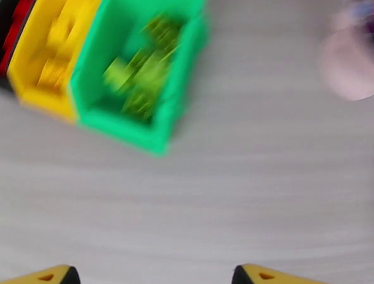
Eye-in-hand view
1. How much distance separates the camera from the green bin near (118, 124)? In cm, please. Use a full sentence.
The green bin near (118, 124) appears at a camera distance of 29.0 centimeters.
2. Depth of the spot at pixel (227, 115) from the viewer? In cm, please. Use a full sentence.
The distance between the camera and the spot at pixel (227, 115) comes out to 31.0 centimeters.
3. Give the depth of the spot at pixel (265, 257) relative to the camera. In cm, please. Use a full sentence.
In camera coordinates, the spot at pixel (265, 257) has a depth of 29.1 centimeters.
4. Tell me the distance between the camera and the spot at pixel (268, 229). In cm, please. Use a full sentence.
The image puts the spot at pixel (268, 229) at a depth of 29.3 centimeters.
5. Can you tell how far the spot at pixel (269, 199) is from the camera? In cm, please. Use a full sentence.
Along the camera's viewing axis, the spot at pixel (269, 199) is 29.5 centimeters out.
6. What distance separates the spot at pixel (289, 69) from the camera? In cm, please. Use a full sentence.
Looking through the camera, the spot at pixel (289, 69) is about 29.7 centimeters away.
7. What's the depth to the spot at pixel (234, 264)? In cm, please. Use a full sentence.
In camera coordinates, the spot at pixel (234, 264) has a depth of 29.9 centimeters.
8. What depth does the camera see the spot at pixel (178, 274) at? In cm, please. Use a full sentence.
From where the picture was taken, the spot at pixel (178, 274) is about 31.3 centimeters away.
